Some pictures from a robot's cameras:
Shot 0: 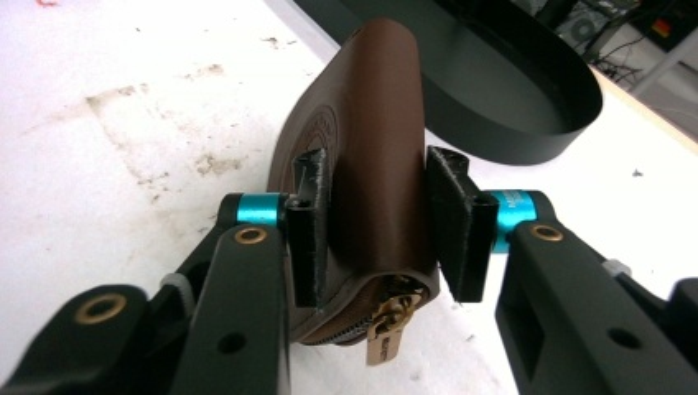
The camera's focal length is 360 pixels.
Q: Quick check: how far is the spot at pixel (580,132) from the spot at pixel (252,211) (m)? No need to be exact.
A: 0.22 m
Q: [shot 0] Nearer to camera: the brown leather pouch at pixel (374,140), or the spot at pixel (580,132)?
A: the brown leather pouch at pixel (374,140)
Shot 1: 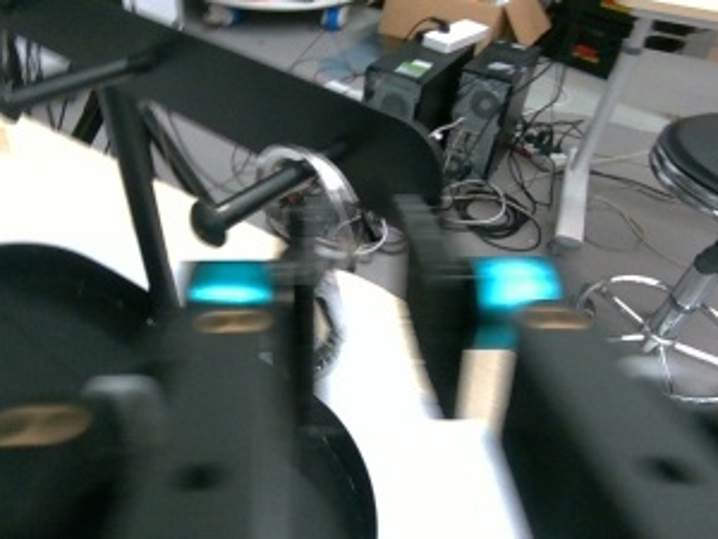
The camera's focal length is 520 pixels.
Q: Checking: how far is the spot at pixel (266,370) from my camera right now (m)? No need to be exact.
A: 0.07 m
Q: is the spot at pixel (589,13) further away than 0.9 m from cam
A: yes
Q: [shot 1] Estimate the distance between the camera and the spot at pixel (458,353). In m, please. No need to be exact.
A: 0.09 m
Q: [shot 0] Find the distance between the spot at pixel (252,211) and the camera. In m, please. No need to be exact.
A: 0.09 m
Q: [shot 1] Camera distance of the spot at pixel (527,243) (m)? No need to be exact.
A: 1.43 m
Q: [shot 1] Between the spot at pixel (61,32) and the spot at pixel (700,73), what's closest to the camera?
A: the spot at pixel (61,32)
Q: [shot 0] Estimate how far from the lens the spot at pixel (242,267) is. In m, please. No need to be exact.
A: 0.07 m
